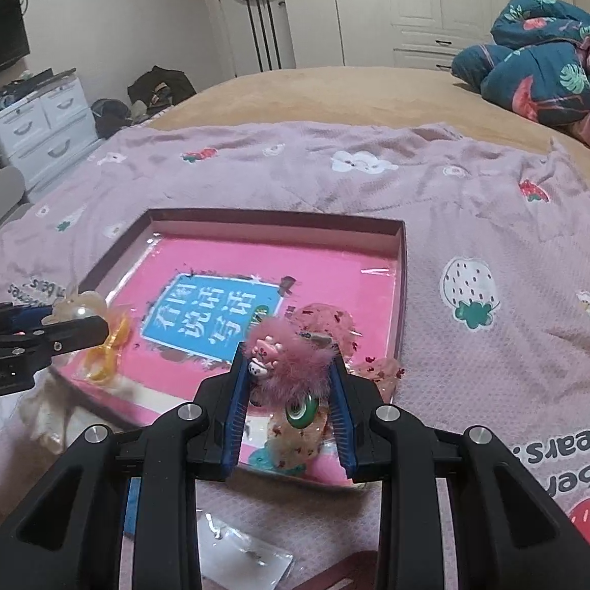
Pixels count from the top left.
How wide do my fingers need to spread to hold the fluffy pink pompom clip? In inches, please.
Answer:
1.1 inches
Tell me the distance from the viewpoint to the fluffy pink pompom clip. In inches, please.
Answer:
4.0 inches
